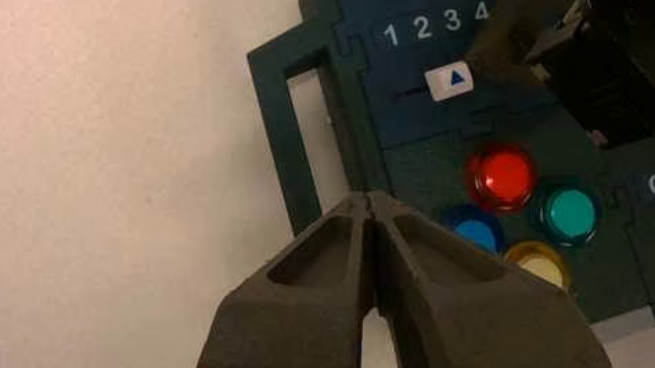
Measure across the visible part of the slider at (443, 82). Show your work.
Real size ~ 2.1 cm
Edge pixels: (428, 88), (471, 73)
Size in pixels = sqrt((471 - 428)**2 + (88 - 73)**2) = 46 px
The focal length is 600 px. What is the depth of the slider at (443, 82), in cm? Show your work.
Depth = focal length * real size / size in pixels = 600 * 2.1 / 46 = 27.4 cm
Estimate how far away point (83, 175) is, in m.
0.342
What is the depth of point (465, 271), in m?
0.097
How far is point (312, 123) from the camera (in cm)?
35.1
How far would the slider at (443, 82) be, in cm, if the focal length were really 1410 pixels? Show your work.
Depth = focal length * real size / size in pixels = 1410 * 2.1 / 46 = 64.4 cm
